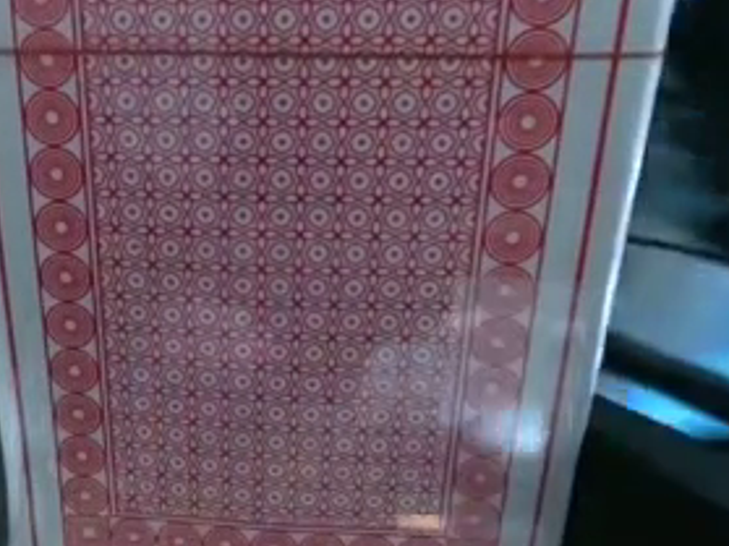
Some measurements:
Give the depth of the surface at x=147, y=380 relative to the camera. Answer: 90 millimeters
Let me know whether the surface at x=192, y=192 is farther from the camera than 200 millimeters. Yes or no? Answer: no
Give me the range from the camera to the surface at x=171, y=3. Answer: 76 millimeters
